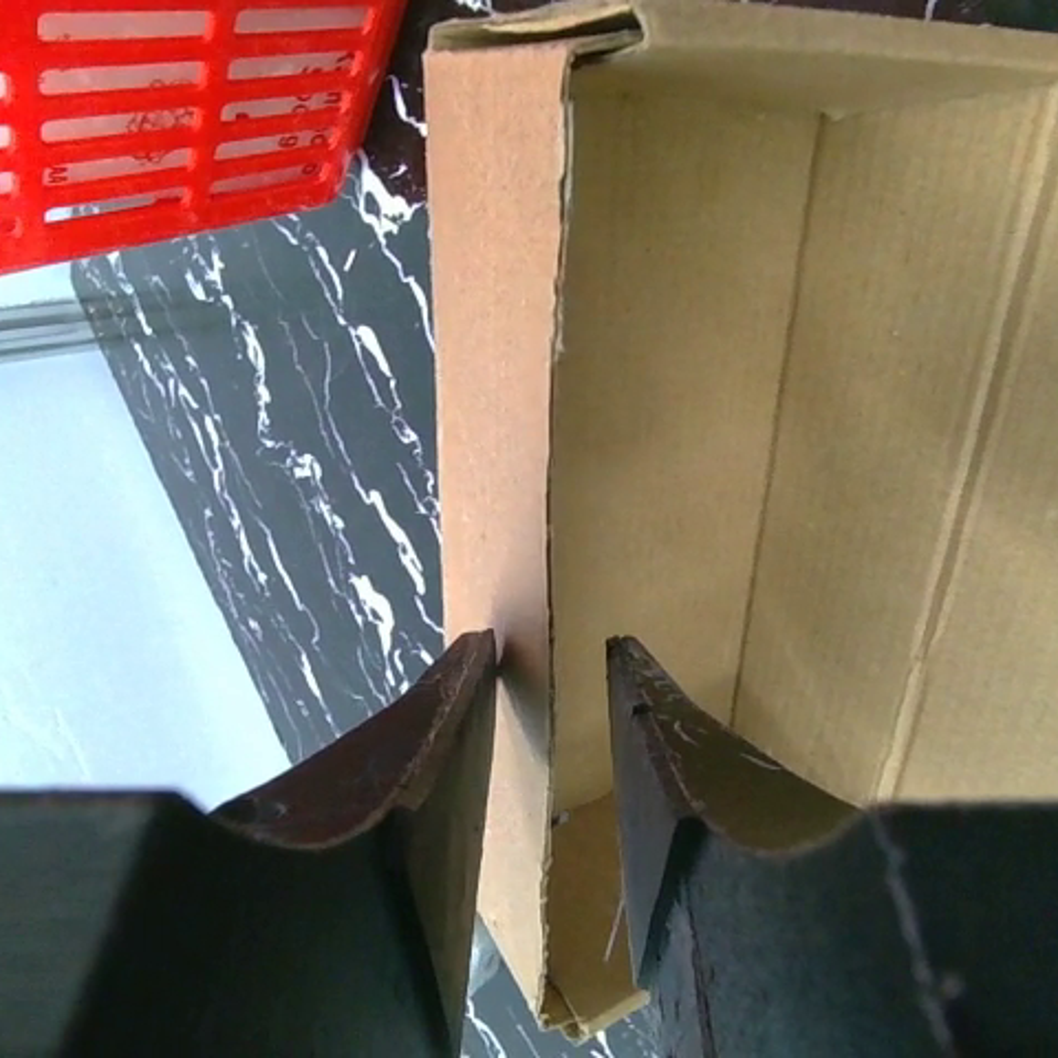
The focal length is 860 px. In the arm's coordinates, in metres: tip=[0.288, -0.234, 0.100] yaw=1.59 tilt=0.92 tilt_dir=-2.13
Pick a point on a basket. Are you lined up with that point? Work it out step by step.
Basket: pixel (31, 133)
Spot straight below the gripper: (832, 519)
Offset right in the picture ≈ -0.178 m
Offset up in the picture ≈ 0.083 m
Picture right, in the arm's axes = (cos(yaw), sin(yaw)) = (cos(1.59), sin(1.59)) = (-0.019, 1.000)
Picture up, in the arm's axes = (-sin(yaw), cos(yaw)) = (-1.000, -0.019)
Move = offset right × picture right + offset up × picture up = -0.178 × (-0.019, 1.000) + 0.083 × (-1.000, -0.019) = (-0.080, -0.180) m
Goal = tip + move = (0.288, -0.234) + (-0.080, -0.180) = (0.208, -0.414) m
Distance to move = √((-0.080)² + (-0.180)²) = 0.197 m
Lined up (within 0.02 m)? 0.197 ≥ 0.02, so no
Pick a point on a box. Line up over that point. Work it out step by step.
Box: pixel (849, 329)
Spot straight below the gripper: (832, 519)
Offset right in the picture ≈ -0.002 m
Offset up in the picture ≈ 0.045 m
Picture right, in the arm's axes = (cos(yaw), sin(yaw)) = (cos(1.59), sin(1.59)) = (-0.019, 1.000)
Picture up, in the arm's axes = (-sin(yaw), cos(yaw)) = (-1.000, -0.019)
Move = offset right × picture right + offset up × picture up = -0.002 × (-0.019, 1.000) + 0.045 × (-1.000, -0.019) = (-0.045, -0.003) m
Goal = tip + move = (0.288, -0.234) + (-0.045, -0.003) = (0.243, -0.237) m
Distance to move = √((-0.045)² + (-0.003)²) = 0.045 m
Lined up to begin with (within 0.02 m)? 0.045 ≥ 0.02, so no
